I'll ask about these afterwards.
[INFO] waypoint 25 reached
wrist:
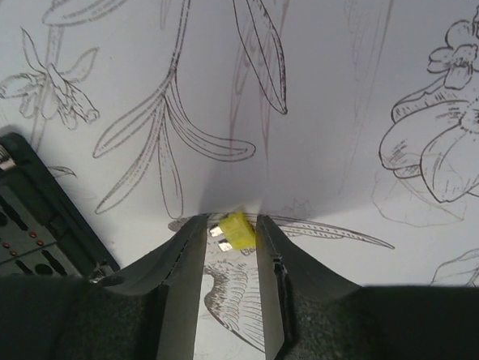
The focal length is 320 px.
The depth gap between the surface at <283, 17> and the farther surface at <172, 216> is 3.7 cm.
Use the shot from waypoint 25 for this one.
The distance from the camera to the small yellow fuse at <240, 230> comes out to 15.2 cm.
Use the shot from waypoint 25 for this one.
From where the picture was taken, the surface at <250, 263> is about 16.3 cm away.
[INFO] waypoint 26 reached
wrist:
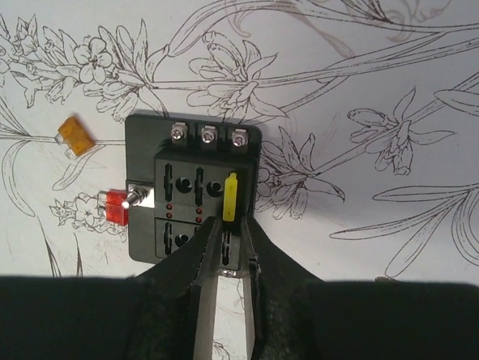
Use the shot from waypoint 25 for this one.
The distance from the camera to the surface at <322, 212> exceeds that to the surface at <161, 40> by 3.0 cm.
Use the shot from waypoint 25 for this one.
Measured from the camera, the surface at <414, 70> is 12.1 cm away.
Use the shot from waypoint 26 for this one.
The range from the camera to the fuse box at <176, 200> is 15.8 cm.
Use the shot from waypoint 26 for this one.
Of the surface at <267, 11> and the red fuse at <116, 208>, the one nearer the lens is the surface at <267, 11>.
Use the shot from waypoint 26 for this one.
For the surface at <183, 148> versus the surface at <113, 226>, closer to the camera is the surface at <183, 148>.
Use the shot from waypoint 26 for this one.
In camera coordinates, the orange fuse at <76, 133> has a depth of 17.1 cm.
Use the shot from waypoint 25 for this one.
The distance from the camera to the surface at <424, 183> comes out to 14.1 cm.
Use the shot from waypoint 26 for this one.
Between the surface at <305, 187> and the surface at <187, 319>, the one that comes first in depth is the surface at <187, 319>.
